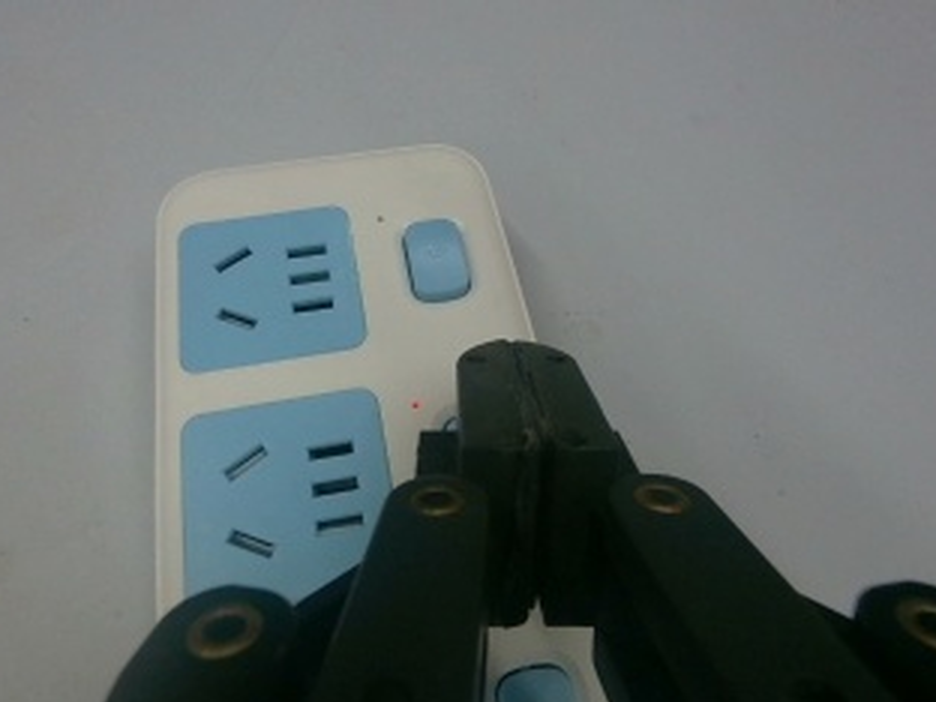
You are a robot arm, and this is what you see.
Would a person facing the camera need to reach to their left to get the power strip?
[A] yes
[B] no
Answer: [B] no
Starting at the middle of the photo, does the path to the power strip head towards or away from the right border?
[A] towards
[B] away from
Answer: [B] away from
